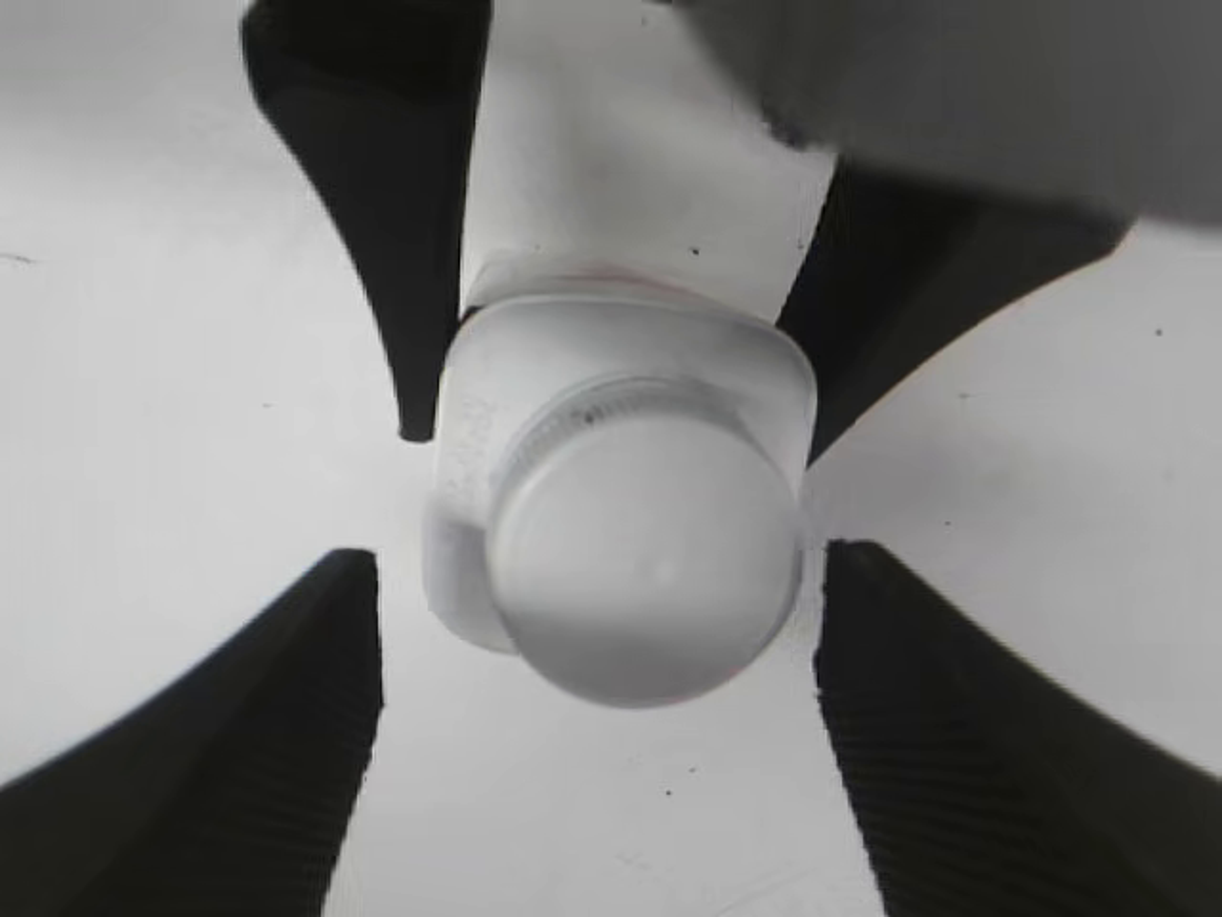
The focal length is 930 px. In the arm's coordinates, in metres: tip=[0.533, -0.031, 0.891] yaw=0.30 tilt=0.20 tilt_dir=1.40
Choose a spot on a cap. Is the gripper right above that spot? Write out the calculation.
Cap: at (640, 554)
Spot straight below the gripper: (606, 620)
Gap right in the picture: about 0.004 m
Gap up in the picture: about 0.009 m
Picture right, in the arm's axes = (cos(yaw), sin(yaw)) = (cos(0.30), sin(0.30)) = (0.955, 0.296)
Picture up, in the arm's axes = (-sin(yaw), cos(yaw)) = (-0.296, 0.955)
Move = gap right * picture right + gap up * picture up = 0.004 * (0.955, 0.296) + 0.009 * (-0.296, 0.955) = (0.001, 0.010) m
New position = tip + move = (0.533, -0.031) + (0.001, 0.010) = (0.534, -0.021) m
Distance to move = sqrt(0.001^2 + 0.010^2) = 0.010 m
Lined up (within 0.02 m)? 0.010 < 0.02, so yes
